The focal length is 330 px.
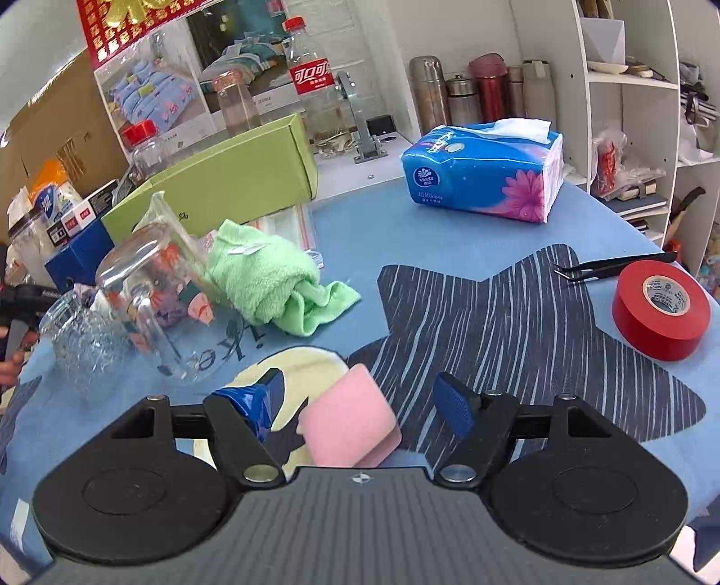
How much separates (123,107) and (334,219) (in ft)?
1.819

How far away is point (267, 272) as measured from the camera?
0.721 feet

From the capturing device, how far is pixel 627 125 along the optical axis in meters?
0.589

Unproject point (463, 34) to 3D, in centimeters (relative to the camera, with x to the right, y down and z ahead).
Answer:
(20.2, -51.6, 49.9)

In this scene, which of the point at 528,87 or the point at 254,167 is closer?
the point at 254,167

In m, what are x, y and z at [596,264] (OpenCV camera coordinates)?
(0.161, -0.020, 0.190)

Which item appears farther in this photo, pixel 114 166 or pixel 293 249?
pixel 114 166

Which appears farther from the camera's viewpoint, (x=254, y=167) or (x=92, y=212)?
(x=92, y=212)

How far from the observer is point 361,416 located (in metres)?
0.143

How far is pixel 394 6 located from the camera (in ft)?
1.512

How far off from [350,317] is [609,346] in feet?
0.539

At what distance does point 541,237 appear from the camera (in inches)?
9.31

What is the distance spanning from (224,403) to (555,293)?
0.640ft

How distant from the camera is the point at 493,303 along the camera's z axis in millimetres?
199

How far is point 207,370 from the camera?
21.3 cm

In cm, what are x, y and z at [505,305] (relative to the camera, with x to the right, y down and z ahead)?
(8.9, 0.8, 19.5)

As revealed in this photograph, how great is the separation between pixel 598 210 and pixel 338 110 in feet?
1.295

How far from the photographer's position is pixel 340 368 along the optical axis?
0.191m

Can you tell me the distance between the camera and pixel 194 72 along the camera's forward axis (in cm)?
47.3

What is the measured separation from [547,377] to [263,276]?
183mm

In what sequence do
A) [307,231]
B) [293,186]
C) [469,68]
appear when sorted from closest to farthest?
[307,231]
[293,186]
[469,68]

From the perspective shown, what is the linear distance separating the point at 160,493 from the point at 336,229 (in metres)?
0.295

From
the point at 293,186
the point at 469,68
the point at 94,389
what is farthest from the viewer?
the point at 469,68
